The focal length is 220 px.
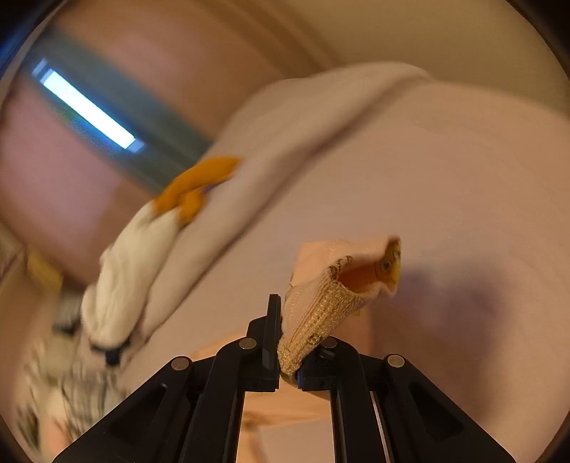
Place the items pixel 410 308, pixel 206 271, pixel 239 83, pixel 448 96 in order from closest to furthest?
pixel 410 308 → pixel 448 96 → pixel 206 271 → pixel 239 83

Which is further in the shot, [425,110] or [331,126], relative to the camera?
[331,126]

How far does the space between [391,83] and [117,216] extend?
4.304ft

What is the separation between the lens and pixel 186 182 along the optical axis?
53.1 cm

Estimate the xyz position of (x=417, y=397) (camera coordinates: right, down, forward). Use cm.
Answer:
(4.3, 4.8, 5.1)

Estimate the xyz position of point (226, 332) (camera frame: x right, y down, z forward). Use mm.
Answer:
(-95, 128, 325)

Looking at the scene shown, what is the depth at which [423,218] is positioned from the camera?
0.675ft

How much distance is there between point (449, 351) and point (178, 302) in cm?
53.9

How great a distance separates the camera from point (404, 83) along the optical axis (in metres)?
0.33

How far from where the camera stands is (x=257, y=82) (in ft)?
3.01

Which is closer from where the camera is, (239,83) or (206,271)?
(206,271)

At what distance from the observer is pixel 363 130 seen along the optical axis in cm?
35.7

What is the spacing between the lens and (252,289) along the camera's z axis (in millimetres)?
335

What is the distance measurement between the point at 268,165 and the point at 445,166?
332 mm

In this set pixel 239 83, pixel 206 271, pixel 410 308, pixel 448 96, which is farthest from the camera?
pixel 239 83

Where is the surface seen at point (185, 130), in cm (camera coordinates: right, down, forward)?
(-51.6, -61.4, 93.5)

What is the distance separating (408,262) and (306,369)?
172 mm

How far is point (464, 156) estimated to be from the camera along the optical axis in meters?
0.19

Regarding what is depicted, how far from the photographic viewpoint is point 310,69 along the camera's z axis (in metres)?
0.88

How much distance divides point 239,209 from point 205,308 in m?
0.21

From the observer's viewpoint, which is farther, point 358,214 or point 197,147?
point 197,147

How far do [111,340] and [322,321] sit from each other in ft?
2.39

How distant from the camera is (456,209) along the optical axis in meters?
0.18
